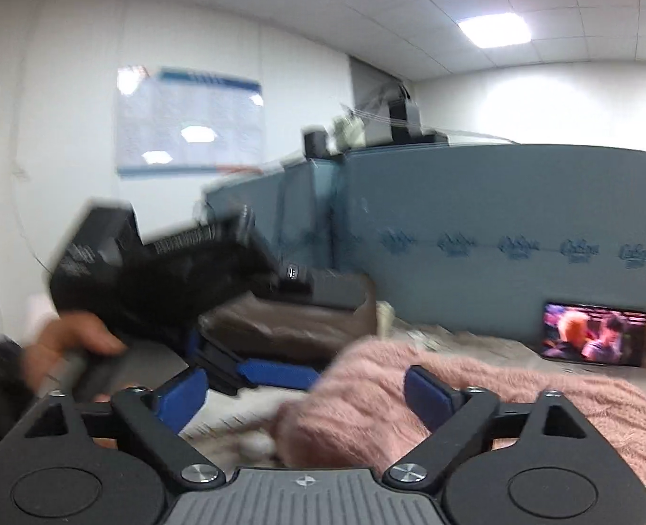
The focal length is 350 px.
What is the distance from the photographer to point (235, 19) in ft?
7.83

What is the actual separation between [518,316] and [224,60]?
108.51 inches

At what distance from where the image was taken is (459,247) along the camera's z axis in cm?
46.3

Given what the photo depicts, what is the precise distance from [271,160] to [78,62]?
66.64 inches

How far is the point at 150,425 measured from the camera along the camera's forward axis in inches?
2.63

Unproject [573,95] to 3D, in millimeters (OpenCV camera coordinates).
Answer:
(2737, -1855, 2806)

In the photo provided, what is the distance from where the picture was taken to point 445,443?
64 mm

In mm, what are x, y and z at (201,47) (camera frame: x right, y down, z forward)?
(-896, -1665, 2227)

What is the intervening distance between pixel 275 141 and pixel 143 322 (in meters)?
2.80

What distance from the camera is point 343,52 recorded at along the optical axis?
3.29 meters

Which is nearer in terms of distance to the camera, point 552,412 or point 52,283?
point 552,412

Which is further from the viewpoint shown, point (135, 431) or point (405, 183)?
point (405, 183)

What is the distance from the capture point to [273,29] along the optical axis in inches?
104.60

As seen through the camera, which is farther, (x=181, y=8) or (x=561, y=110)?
(x=561, y=110)

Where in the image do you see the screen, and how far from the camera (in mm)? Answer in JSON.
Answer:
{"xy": [595, 333], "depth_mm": 347}

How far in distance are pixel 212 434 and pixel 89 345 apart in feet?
0.49

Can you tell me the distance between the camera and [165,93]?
209.1cm

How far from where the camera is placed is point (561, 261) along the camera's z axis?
38.4 centimetres
